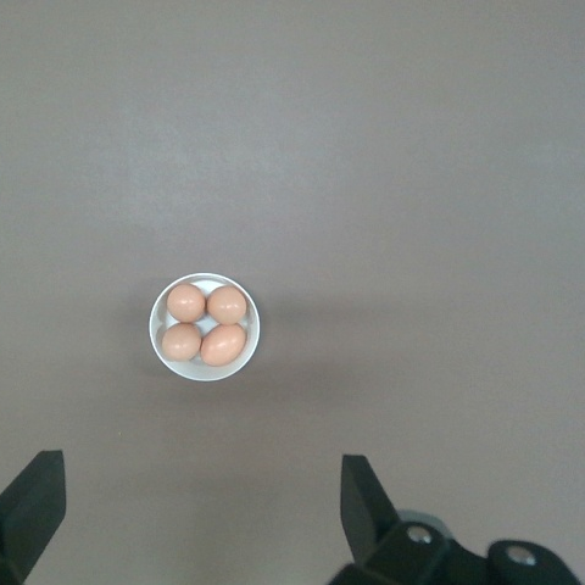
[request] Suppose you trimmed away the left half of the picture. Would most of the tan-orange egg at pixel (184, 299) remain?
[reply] no
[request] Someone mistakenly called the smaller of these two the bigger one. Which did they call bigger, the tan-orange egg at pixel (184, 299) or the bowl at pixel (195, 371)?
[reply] the tan-orange egg
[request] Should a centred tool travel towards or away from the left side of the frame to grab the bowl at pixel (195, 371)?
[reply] towards
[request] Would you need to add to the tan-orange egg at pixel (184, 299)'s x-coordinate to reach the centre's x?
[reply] yes
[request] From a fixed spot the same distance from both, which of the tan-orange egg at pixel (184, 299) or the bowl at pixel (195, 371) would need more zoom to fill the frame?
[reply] the tan-orange egg
